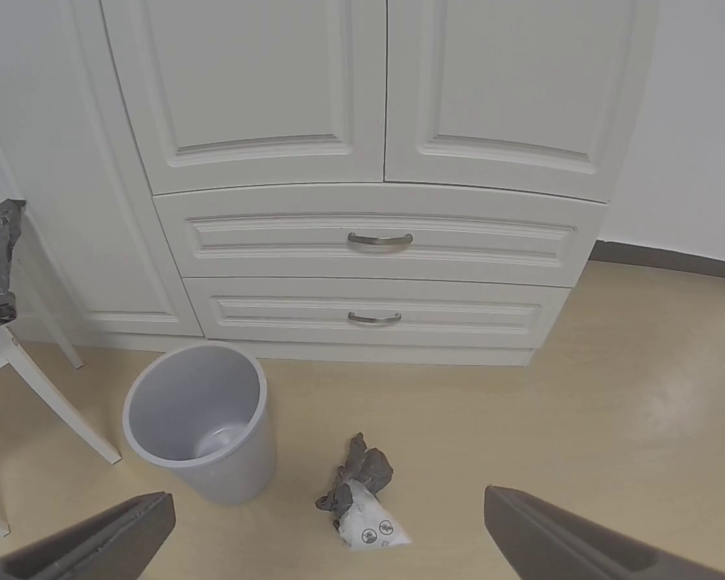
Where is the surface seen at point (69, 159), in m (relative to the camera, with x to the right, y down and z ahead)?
(-0.518, -0.253, 0.459)

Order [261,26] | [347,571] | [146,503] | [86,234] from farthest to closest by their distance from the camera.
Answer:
1. [86,234]
2. [347,571]
3. [261,26]
4. [146,503]

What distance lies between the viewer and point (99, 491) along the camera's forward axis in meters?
0.492

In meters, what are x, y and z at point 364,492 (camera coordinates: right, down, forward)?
(0.009, 0.334, 0.503)

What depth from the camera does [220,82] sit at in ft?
1.376

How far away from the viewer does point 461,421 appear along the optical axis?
689 mm

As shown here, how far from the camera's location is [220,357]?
535mm

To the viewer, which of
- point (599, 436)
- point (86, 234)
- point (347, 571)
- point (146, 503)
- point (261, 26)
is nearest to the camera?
point (146, 503)

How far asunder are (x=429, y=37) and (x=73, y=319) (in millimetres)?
1015

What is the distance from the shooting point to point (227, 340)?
2.507 ft

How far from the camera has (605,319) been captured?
3.180 feet

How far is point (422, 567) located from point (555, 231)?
2.028 feet

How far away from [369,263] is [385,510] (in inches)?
16.77

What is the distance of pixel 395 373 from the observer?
2.583ft

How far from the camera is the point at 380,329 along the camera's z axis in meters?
0.722

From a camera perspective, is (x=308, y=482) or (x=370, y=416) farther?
(x=370, y=416)

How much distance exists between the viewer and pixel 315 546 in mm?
476

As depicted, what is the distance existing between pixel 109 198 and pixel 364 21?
0.517 meters

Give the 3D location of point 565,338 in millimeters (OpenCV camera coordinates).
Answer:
(587, 126, 899)

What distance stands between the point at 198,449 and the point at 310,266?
1.434 feet

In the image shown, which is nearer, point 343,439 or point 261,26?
point 261,26

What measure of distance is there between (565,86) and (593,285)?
909 millimetres

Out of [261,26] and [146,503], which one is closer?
[146,503]
